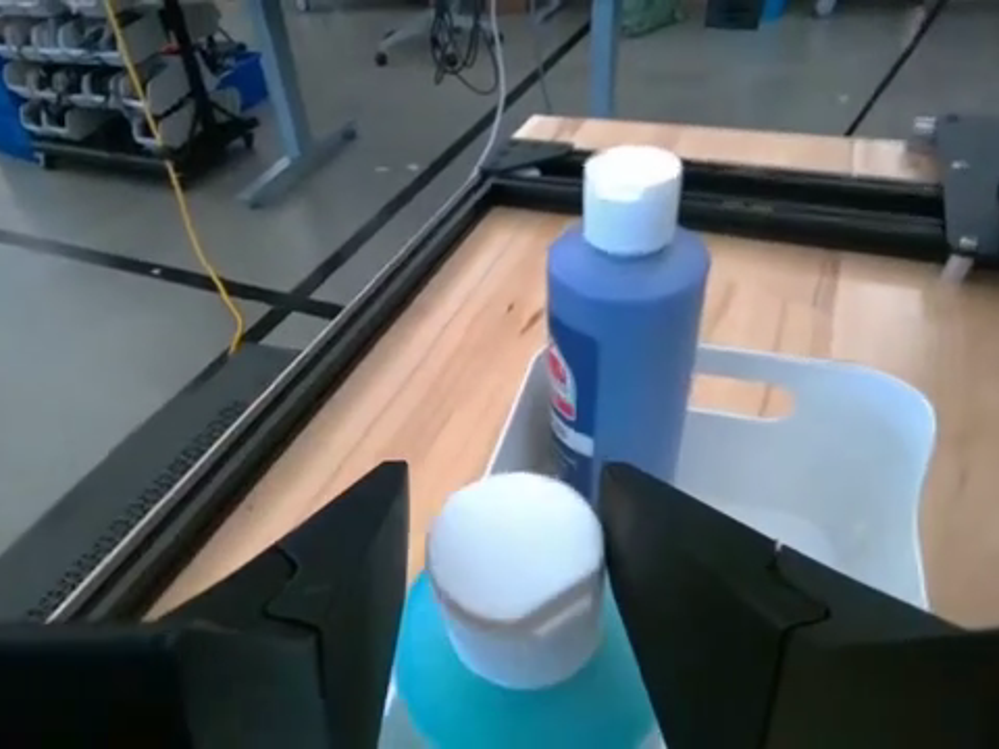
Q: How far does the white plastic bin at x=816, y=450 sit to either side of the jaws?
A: right by 0.133 m
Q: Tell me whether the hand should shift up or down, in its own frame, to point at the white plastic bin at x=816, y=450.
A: down
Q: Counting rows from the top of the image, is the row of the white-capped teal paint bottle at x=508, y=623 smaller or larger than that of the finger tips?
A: larger
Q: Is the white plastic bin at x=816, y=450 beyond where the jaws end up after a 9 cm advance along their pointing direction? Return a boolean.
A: true
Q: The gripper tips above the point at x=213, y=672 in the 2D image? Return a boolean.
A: true
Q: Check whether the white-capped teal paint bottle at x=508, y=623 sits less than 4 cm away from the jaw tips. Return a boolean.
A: true
